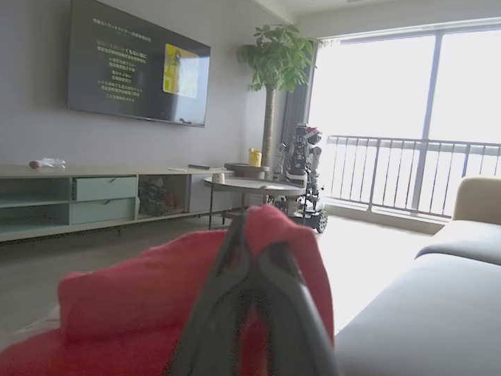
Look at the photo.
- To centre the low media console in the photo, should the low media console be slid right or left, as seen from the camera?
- Right.
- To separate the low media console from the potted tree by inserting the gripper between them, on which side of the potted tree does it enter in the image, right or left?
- Left.
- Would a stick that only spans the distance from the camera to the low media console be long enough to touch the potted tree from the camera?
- No.
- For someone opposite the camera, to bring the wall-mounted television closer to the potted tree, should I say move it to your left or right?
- Left.
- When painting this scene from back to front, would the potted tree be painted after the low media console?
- No.
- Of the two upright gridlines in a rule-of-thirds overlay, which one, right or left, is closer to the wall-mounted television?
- Left.
